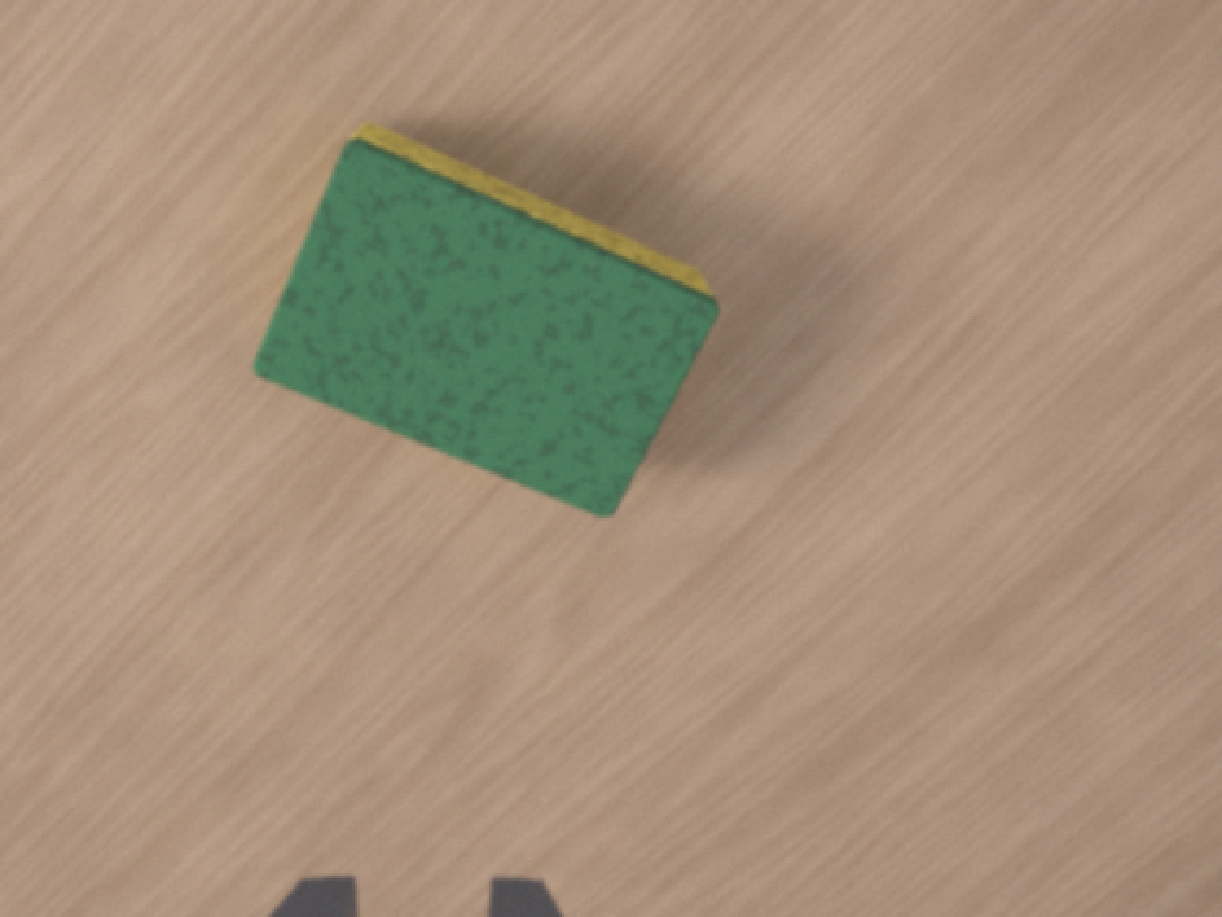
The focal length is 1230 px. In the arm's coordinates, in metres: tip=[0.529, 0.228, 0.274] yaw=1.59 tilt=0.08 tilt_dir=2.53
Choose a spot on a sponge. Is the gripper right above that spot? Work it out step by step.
Sponge: pixel (485, 322)
Spot straight below the gripper: (481, 356)
Gap right in the picture ≈ 0.001 m
Gap up in the picture ≈ 0.009 m
Picture right, in the arm's axes = (cos(yaw), sin(yaw)) = (cos(1.59), sin(1.59)) = (-0.019, 1.000)
Picture up, in the arm's axes = (-sin(yaw), cos(yaw)) = (-1.000, -0.019)
Move = gap right · picture right + gap up · picture up = 0.001 · (-0.019, 1.000) + 0.009 · (-1.000, -0.019) = (-0.009, 0.001) m
Target = tip + move = (0.529, 0.228) + (-0.009, 0.001) = (0.520, 0.229) m
Distance to move = √((-0.009)² + 0.001²) = 0.009 m
Lined up (within 0.02 m)? 0.009 < 0.02, so yes
